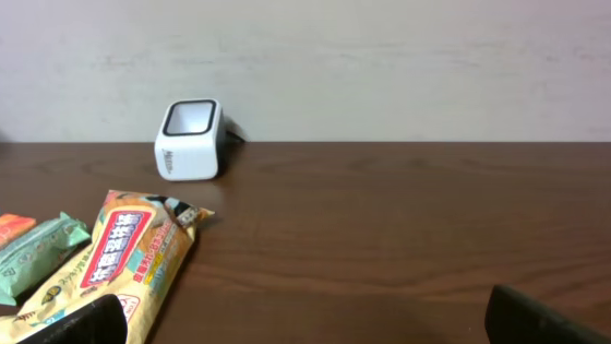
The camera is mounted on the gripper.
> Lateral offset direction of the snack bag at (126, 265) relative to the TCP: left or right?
In the photo, the snack bag at (126, 265) is found to the left of the gripper.
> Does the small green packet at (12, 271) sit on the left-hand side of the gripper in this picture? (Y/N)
Y
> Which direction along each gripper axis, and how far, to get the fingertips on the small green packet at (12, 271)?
The TCP reaches the small green packet at (12, 271) after a tool-frame translation of 26.2 cm to the left, 12.5 cm down and 18.8 cm forward.
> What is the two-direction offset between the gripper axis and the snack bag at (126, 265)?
To center the snack bag at (126, 265) on the tool axis, the gripper moves 14.9 cm to the left and 11.0 cm down.
